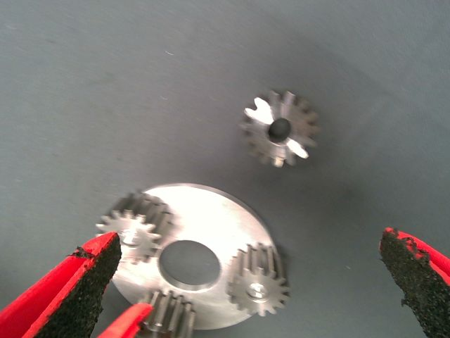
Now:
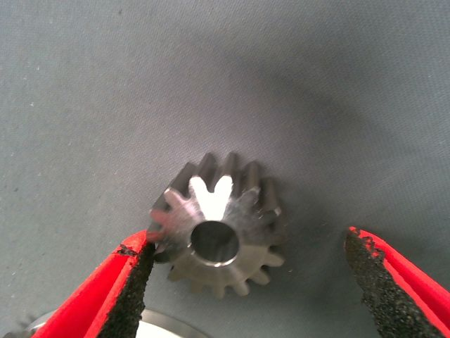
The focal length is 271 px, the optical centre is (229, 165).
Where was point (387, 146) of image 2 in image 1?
[372, 89]
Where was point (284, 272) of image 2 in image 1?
[306, 167]
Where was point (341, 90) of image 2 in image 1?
[348, 55]
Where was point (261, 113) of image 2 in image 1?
[302, 66]
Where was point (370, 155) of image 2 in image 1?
[361, 94]
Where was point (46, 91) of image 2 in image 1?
[177, 46]
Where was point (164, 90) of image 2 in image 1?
[249, 49]
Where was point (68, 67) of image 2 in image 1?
[194, 32]
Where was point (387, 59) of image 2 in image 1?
[374, 39]
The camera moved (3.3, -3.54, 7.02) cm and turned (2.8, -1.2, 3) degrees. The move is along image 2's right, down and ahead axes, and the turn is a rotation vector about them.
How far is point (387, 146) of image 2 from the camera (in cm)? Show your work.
Match in image 1: (372, 89)
Lens distortion: small
With the camera's turn undone = (372, 89) rotated by (-2.8, 1.2, -3) degrees = (374, 95)
Disparity in y = 95 − 146 = -51 px
Pixels from centre = 95 − 165 = -70 px
Depth = (focal length × move down − pixels from centre × move ahead) / disparity = (271 × (-3.54) − (-70) × 7.02) / (-51) = (-959.34 − (-491.4)) / (-51) = -467.94 / (-51) = 9.2 cm
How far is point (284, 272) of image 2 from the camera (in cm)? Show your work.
Match in image 1: (306, 167)
Lens distortion: small
With the camera's turn undone = (306, 167) rotated by (-2.8, 1.2, -3) degrees = (313, 176)
Disparity in y = 176 − 272 = -96 px
Pixels from centre = 176 − 165 = 11 px
Depth = (focal length × move down − pixels from centre × move ahead) / disparity = (271 × (-3.54) − 11 × 7.02) / (-96) = (-959.34 − 77.22) / (-96) = -1036.56 / (-96) = 10.8 cm
